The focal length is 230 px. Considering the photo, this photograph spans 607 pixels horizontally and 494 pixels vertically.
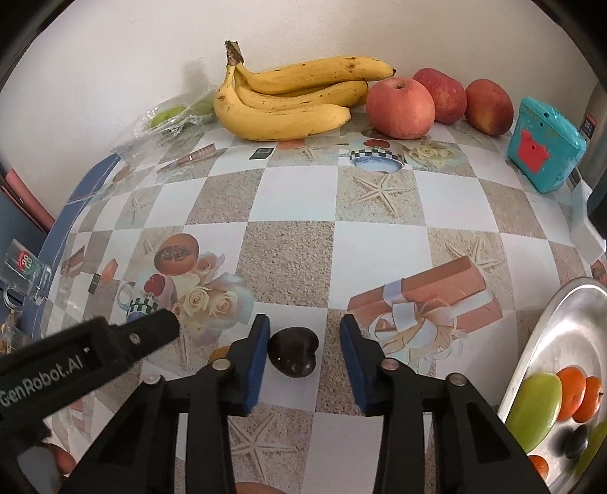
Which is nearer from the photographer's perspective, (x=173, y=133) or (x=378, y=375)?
(x=378, y=375)

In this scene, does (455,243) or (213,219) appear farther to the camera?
(213,219)

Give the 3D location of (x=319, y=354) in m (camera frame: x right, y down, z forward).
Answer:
(0.010, 0.052, 0.123)

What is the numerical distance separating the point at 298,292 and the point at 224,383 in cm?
8.1

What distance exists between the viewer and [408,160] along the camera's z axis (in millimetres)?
181

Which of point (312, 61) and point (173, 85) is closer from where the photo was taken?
point (312, 61)

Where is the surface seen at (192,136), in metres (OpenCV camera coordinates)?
(-0.171, -0.193, 0.296)

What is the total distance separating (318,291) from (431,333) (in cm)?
7.3

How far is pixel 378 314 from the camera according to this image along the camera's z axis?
127mm

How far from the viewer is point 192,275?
0.17 metres

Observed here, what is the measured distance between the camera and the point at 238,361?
0.08m

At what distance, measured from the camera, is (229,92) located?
8.58 inches

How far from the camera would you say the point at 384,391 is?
61 mm

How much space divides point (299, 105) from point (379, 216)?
164mm

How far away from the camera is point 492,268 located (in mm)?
122

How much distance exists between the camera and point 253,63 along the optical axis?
0.25m

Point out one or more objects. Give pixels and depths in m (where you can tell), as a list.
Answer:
- tablecloth (296, 262): 0.152 m
- metal tray (561, 326)
- bananas (288, 102): 0.222 m
- teal box (544, 146)
- dark fruit (293, 355): 0.108 m

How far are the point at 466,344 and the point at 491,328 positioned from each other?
23 millimetres
